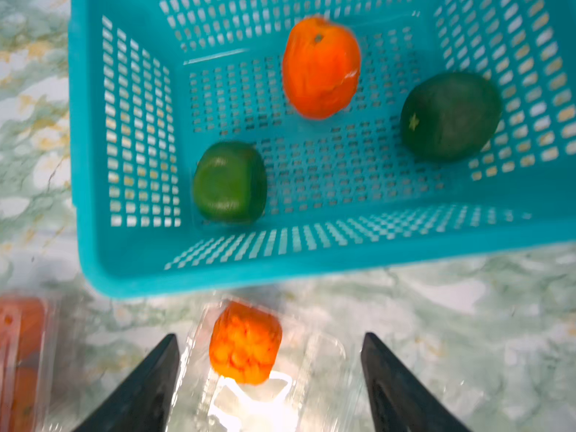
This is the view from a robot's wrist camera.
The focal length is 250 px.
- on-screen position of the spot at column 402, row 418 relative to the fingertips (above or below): below
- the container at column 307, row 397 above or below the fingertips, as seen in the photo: below
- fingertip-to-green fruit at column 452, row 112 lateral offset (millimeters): 145 to the right
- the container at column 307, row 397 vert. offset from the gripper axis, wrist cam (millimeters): 176 down
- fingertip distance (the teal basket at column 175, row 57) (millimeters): 291
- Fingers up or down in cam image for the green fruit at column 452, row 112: up
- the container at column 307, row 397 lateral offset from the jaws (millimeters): 42 to the right
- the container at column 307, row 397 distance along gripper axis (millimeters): 76
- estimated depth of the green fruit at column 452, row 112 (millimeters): 191
